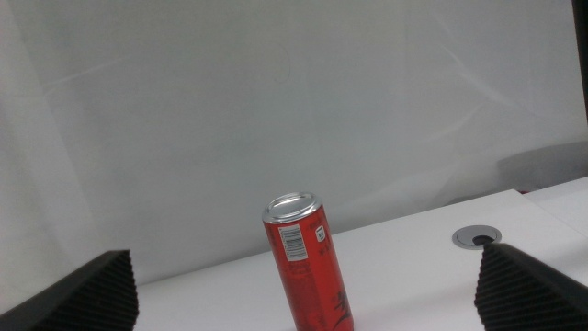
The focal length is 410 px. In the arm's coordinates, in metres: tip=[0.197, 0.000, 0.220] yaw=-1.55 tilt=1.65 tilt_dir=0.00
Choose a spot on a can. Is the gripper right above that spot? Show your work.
Can: at (308, 262)
Spot straight below the gripper: below the picture
Offset right in the picture ≈ -0.020 m
Offset up in the picture ≈ 0.206 m
Picture right, in the arm's axes = (cos(yaw), sin(yaw)) = (cos(-1.55), sin(-1.55)) = (0.021, -1.000)
Picture up, in the arm's axes = (-sin(yaw), cos(yaw)) = (1.000, 0.021)
Move = offset right × picture right + offset up × picture up = -0.020 × (0.021, -1.000) + 0.206 × (1.000, 0.021) = (0.206, 0.024) m
Target = tip + move = (0.197, 0.000) + (0.206, 0.024) = (0.403, 0.024) m
Length of the move = √(0.206² + 0.024²) = 0.207 m
Lined up (within 0.02 m)? 0.207 ≥ 0.02, so no
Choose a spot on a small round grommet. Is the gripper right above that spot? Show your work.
Small round grommet: at (476, 236)
Spot straight below the gripper: below the picture
Offset right in the picture ≈ 0.167 m
Offset up in the picture ≈ 0.356 m
Picture right, in the arm's axes = (cos(yaw), sin(yaw)) = (cos(-1.55), sin(-1.55)) = (0.021, -1.000)
Picture up, in the arm's axes = (-sin(yaw), cos(yaw)) = (1.000, 0.021)
Move = offset right × picture right + offset up × picture up = 0.167 × (0.021, -1.000) + 0.356 × (1.000, 0.021) = (0.360, -0.160) m
Target = tip + move = (0.197, 0.000) + (0.360, -0.160) = (0.557, -0.160) m
Length of the move = √(0.360² + (-0.160)²) = 0.394 m
Lined up (within 0.02 m)? 0.394 ≥ 0.02, so no
